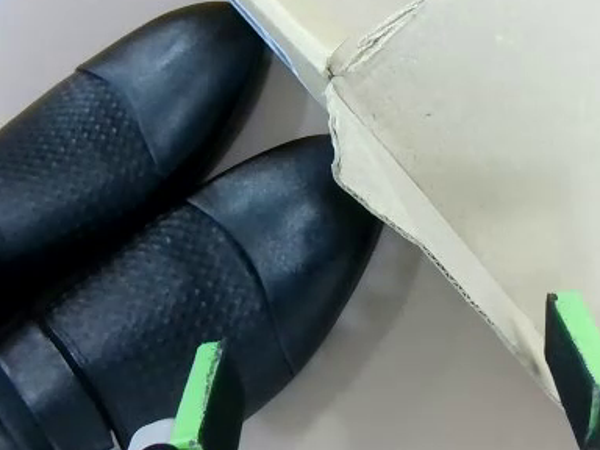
Question: Which is more close to camera, point <130, 349> or the box at <546, 114>?
Answer: box at <546, 114>

Question: Which is more close to camera, point <313, 383> or point <339, 153>?
Answer: point <339, 153>

Question: Which is more close to camera, point <103, 124> or point <444, 200>?
Answer: point <444, 200>

